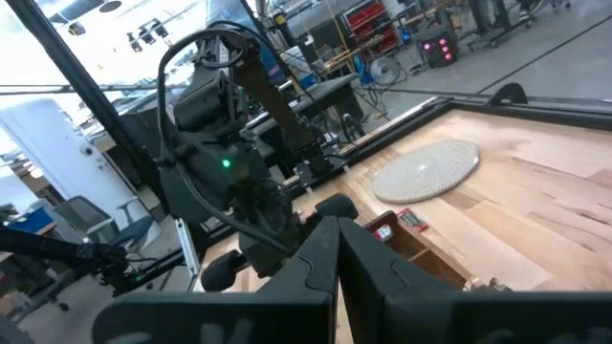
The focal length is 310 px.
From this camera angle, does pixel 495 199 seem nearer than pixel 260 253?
No

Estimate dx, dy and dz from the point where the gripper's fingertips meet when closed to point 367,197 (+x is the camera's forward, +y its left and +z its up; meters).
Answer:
(0.497, -0.106, -0.027)

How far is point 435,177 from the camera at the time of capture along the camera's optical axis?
529mm

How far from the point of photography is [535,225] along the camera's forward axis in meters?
0.348

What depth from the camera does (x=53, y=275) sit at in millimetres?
3673

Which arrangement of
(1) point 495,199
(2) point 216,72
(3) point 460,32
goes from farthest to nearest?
(3) point 460,32
(1) point 495,199
(2) point 216,72

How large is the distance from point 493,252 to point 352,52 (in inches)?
177.40

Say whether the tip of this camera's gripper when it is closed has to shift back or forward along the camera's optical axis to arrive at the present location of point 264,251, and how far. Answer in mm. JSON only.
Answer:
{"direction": "forward", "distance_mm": 222}

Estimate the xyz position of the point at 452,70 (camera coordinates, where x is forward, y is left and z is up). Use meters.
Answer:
(4.083, -1.914, 1.374)

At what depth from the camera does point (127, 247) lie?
3.107m

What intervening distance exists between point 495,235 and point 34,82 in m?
4.499

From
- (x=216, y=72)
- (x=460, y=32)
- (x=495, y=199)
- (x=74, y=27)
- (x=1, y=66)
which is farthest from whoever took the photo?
(x=460, y=32)

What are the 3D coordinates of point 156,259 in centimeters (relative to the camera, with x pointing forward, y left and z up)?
(85.2, 41.8, -23.5)

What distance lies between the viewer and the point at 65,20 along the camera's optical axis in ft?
10.450

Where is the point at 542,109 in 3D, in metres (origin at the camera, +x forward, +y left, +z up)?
(0.523, -0.399, 0.110)

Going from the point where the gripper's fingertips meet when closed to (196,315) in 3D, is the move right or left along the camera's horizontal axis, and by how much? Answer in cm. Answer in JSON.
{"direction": "left", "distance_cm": 2.3}

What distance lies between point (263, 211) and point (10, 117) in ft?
13.813

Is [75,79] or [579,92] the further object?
[579,92]

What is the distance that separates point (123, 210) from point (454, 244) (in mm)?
3872

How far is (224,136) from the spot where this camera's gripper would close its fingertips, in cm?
22.7

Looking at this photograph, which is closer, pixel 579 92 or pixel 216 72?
pixel 216 72

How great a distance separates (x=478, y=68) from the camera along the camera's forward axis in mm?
3639

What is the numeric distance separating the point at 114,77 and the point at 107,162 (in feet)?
3.530

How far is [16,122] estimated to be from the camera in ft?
10.510

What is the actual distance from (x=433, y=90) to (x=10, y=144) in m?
4.806

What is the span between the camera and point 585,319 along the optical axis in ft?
0.119

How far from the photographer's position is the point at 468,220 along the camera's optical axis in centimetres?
41.1
